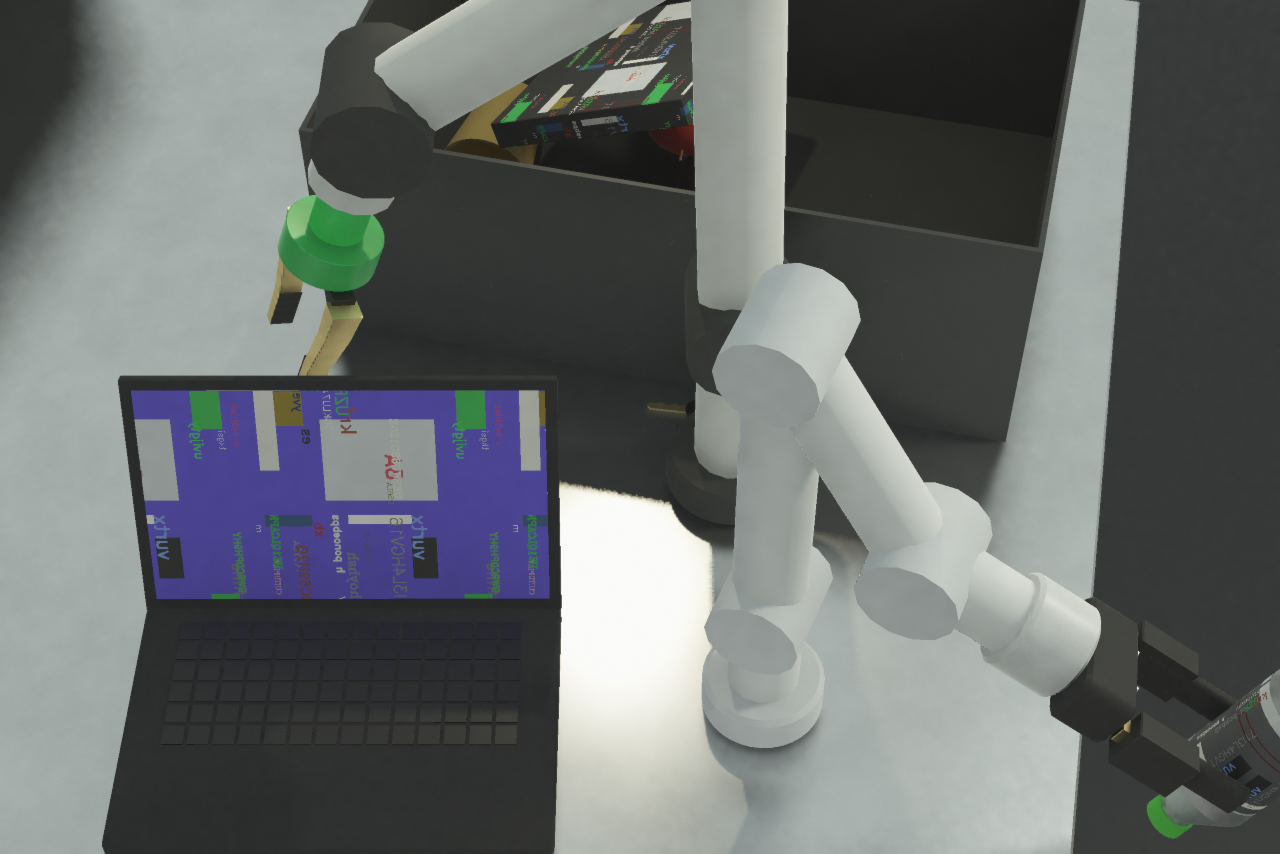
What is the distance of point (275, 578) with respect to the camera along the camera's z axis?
5.269ft

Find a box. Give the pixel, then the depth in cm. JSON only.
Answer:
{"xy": [610, 85], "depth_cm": 180.9}

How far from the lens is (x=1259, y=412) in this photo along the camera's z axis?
8.668 ft

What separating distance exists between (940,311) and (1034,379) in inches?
7.12

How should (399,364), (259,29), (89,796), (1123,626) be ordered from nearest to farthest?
(1123,626)
(89,796)
(399,364)
(259,29)

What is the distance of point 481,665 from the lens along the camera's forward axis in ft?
5.191

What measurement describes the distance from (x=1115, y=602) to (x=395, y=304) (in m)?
1.050

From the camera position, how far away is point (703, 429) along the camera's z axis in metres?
1.652

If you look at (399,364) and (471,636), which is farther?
(399,364)

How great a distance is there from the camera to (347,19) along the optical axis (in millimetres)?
2127

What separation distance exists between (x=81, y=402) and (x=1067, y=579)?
83.9 centimetres

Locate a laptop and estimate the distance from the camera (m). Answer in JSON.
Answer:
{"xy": [343, 615], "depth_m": 1.615}

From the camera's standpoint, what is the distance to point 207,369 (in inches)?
71.01

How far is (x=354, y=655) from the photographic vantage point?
158.8 centimetres

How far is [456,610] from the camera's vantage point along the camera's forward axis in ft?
5.307

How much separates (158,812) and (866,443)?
595 mm

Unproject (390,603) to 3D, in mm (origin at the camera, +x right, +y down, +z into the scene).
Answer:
(-194, 137, 1617)

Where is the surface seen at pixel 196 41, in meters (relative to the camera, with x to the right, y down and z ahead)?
(-0.449, -0.390, 2.103)

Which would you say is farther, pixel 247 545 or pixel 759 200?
pixel 247 545
